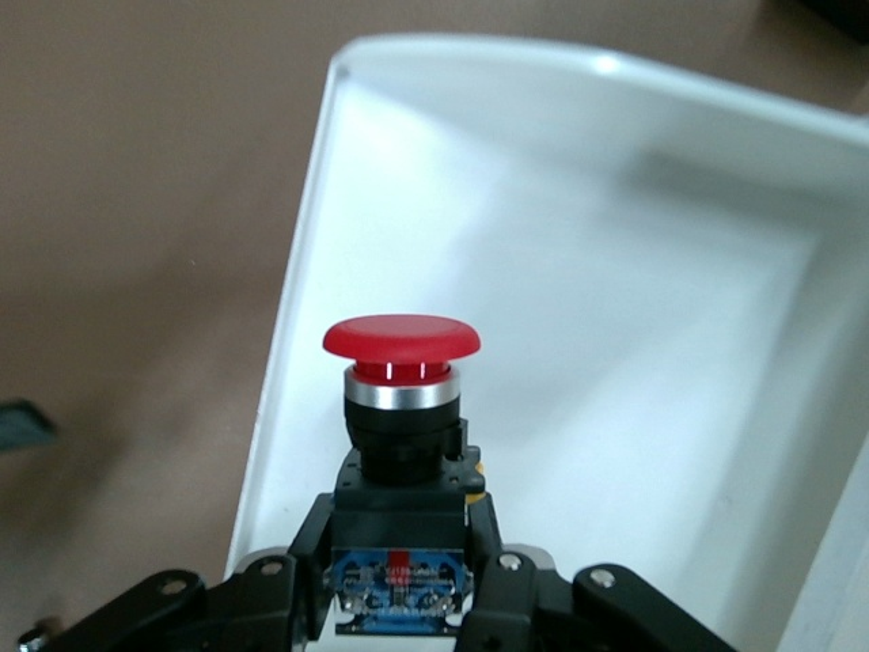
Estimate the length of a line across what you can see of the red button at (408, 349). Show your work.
Physical size ≈ 3.8 cm
Endpoints: (326, 349), (477, 349)
Size in pixels = 477 - 326 = 151 px
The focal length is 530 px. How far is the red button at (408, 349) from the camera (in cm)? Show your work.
Depth = focal length * physical size / size in pixels = 530 * 3.8 / 151 = 13.3 cm
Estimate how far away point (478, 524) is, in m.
0.136
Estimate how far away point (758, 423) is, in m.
0.205
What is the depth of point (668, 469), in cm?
21.0
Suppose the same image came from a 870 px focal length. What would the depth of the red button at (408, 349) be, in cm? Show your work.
Depth = focal length * physical size / size in pixels = 870 * 3.8 / 151 = 21.9 cm
